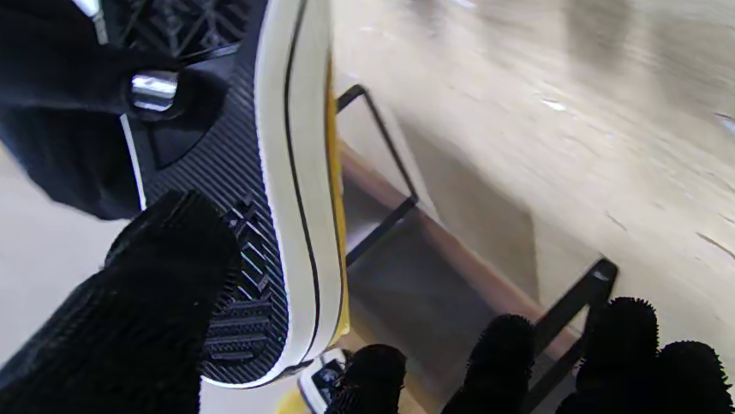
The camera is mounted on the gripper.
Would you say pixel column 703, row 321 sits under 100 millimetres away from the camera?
No

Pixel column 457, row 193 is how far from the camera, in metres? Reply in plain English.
Pixel column 457, row 193 lies at roughly 0.442 metres from the camera.

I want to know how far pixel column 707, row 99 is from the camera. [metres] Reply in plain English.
The distance from the camera to pixel column 707, row 99 is 0.145 metres.

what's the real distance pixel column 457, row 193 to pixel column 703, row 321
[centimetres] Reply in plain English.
Measured point to point, pixel column 457, row 193 and pixel column 703, row 321 are 24.1 centimetres apart.

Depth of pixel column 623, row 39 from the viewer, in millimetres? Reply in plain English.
In this image, the depth of pixel column 623, row 39 is roughly 158 millimetres.

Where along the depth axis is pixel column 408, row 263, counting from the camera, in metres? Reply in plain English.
Pixel column 408, row 263 lies at roughly 0.593 metres from the camera.

